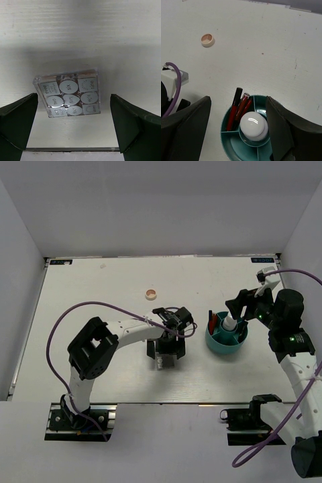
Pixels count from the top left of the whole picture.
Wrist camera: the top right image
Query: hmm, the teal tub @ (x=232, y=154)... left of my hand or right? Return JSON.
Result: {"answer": "left"}
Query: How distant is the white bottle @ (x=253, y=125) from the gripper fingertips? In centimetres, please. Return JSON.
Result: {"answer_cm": 6.5}
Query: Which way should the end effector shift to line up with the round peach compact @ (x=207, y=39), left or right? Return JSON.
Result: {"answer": "left"}
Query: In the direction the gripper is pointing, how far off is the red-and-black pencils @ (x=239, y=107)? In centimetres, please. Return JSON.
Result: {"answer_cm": 7.2}
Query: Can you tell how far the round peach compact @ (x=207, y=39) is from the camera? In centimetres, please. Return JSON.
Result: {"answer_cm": 50.8}
